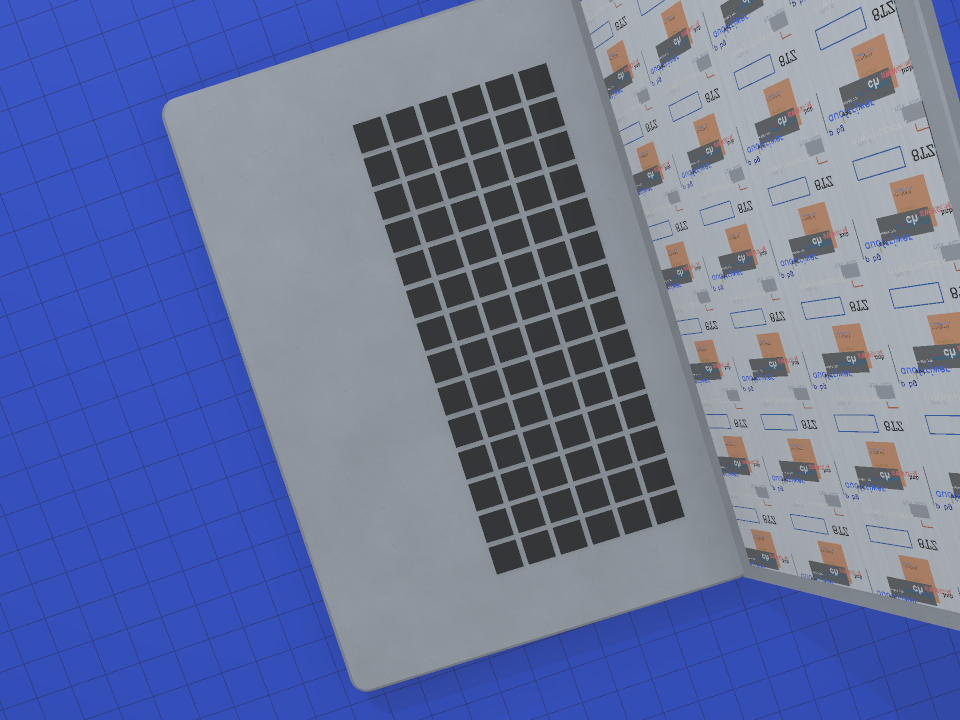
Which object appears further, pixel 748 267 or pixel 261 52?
pixel 261 52

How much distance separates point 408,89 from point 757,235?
20.8 centimetres

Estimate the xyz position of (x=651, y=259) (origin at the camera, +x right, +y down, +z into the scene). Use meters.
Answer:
(0.095, -0.055, 0.560)

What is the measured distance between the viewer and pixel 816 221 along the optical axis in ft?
1.43

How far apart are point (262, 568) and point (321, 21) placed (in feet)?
1.02

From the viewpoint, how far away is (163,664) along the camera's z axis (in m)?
0.59

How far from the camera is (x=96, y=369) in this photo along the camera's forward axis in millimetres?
580

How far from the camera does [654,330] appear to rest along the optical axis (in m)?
0.56

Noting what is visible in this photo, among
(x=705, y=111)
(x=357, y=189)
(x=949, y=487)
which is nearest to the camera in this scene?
(x=949, y=487)

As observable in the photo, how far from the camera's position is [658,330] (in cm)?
56.5

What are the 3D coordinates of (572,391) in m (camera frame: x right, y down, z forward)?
(0.052, 0.018, 0.567)

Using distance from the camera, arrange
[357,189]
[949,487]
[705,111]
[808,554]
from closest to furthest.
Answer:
1. [949,487]
2. [705,111]
3. [808,554]
4. [357,189]

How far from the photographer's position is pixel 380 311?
1.853 feet

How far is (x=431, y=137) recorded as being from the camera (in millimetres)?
557

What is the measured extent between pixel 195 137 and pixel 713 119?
0.913ft

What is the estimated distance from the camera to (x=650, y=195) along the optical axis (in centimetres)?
54.1

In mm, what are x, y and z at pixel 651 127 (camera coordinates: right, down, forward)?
(88, -119, 521)

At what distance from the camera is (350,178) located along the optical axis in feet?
1.83

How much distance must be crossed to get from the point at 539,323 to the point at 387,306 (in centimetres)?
8.5

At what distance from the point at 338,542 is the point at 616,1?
12.88 inches

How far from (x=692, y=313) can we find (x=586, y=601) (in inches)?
6.86

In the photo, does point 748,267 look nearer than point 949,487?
No

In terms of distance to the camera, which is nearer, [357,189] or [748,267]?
[748,267]
